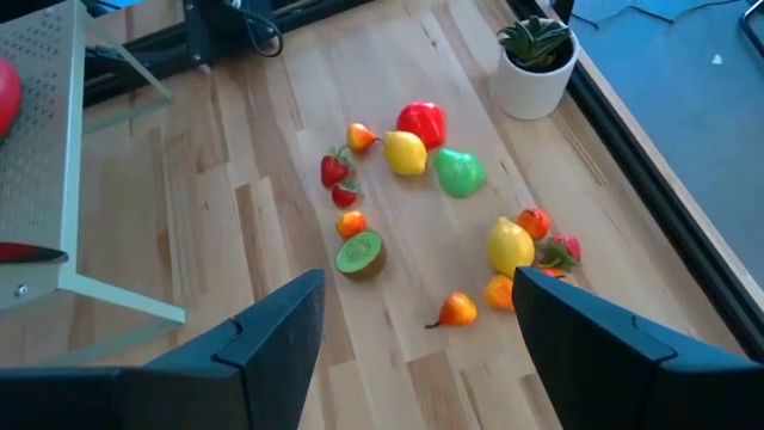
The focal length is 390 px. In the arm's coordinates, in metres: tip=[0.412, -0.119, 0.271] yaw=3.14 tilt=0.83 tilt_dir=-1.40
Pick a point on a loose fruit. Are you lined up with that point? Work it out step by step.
Loose fruit: at (460, 174)
Going straight down, the gripper lands at: (456, 366)
Error right in the image: about 0.019 m
Error up in the image: about 0.185 m
Image right, in the arm's axes = (cos(yaw), sin(yaw)) = (cos(3.14), sin(3.14)) = (-1.000, 0.002)
Image up, in the arm's axes = (-sin(yaw), cos(yaw)) = (-0.002, -1.000)
Move = error right * image right + error up * image up = 0.019 * (-1.000, 0.002) + 0.185 * (-0.002, -1.000) = (-0.019, -0.185) m
Goal = tip + move = (0.412, -0.119) + (-0.019, -0.185) = (0.393, -0.304) m
Length of the move = sqrt((-0.019)^2 + (-0.185)^2) = 0.186 m
Lined up (within 0.02 m)? 0.186 >= 0.02, so no
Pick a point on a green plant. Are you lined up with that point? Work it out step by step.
Green plant: at (536, 62)
Going straight down, the gripper lands at: (456, 366)
Error right in the image: about 0.102 m
Error up in the image: about 0.273 m
Image right, in the arm's axes = (cos(yaw), sin(yaw)) = (cos(3.14), sin(3.14)) = (-1.000, 0.002)
Image up, in the arm's axes = (-sin(yaw), cos(yaw)) = (-0.002, -1.000)
Move = error right * image right + error up * image up = 0.102 * (-1.000, 0.002) + 0.273 * (-0.002, -1.000) = (-0.103, -0.273) m
Goal = tip + move = (0.412, -0.119) + (-0.103, -0.273) = (0.309, -0.392) m
Length of the move = sqrt((-0.103)^2 + (-0.273)^2) = 0.292 m
Lined up (within 0.02 m)? 0.292 >= 0.02, so no
